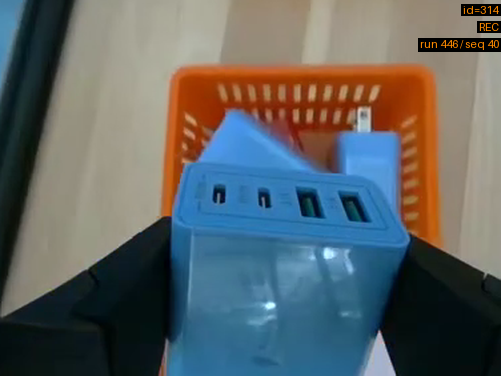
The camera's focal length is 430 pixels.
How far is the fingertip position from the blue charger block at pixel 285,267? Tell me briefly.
Right now, the blue charger block at pixel 285,267 is 1.1 inches from the gripper tips.

